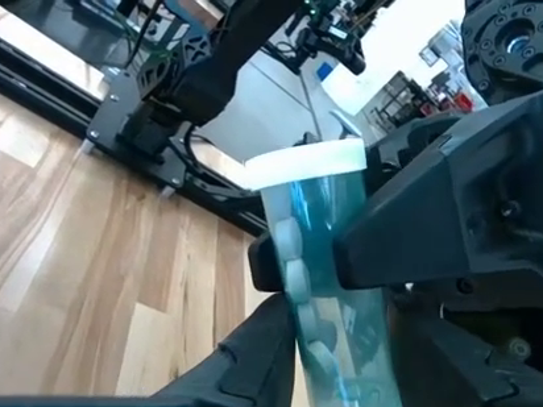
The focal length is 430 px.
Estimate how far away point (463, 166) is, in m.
0.11
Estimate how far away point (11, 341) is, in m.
0.31
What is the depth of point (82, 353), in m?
0.34
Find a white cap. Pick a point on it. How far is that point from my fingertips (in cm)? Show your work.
Where the fingertips would meet: pixel (349, 315), depth ≈ 11.0 cm
White cap: pixel (326, 158), depth ≈ 8.7 cm
Ahead = object depth - fingertip depth = 8.7 - 11.0 = -2.3 cm
Right of the fingertips ≈ -0.7 cm
Down from the fingertips ≈ -3.6 cm
Distance = sqrt(ahead^2 + right^2 + down^2) = sqrt((-2.3)^2 + (-0.7)^2 + (-3.6)^2) = 4.3 cm
